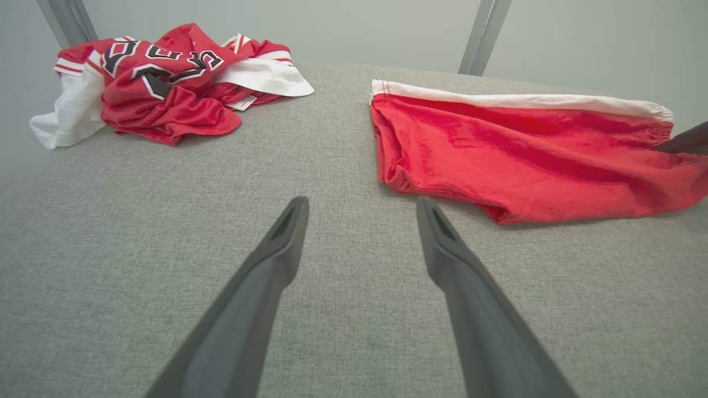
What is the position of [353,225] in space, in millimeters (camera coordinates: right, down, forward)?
(-1, 25, 195)

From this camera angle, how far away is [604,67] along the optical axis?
740 mm

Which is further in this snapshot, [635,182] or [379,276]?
[635,182]

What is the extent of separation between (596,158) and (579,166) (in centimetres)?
1.8

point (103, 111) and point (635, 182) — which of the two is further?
point (103, 111)

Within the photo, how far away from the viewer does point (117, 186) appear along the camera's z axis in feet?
0.671

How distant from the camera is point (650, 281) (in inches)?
7.34

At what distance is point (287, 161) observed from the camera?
23.3 centimetres

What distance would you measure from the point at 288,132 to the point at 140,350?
195 mm

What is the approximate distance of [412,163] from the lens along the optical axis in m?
0.228

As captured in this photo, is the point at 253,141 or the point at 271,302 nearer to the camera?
the point at 271,302

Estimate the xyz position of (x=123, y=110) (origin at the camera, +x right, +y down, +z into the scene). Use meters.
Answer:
(-0.201, -0.070, 0.227)

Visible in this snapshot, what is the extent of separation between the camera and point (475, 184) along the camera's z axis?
201mm

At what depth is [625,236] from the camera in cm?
20.8

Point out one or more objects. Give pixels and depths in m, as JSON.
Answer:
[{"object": "shorts", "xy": [525, 149], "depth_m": 0.236}]

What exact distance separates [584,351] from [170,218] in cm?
28.3

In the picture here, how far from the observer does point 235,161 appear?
22.9 cm

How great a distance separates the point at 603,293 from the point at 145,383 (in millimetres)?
283
